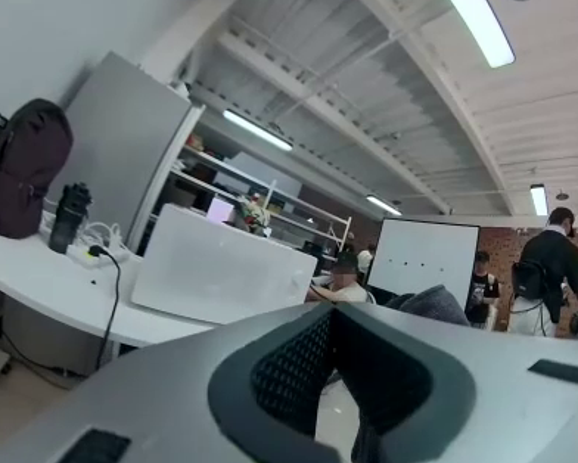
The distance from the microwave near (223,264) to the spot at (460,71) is 2.38 m.
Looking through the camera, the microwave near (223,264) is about 0.58 m away.
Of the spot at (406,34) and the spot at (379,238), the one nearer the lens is the spot at (406,34).
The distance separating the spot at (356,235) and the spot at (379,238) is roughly 2.59 m.
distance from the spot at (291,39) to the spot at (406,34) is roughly 1.23 m
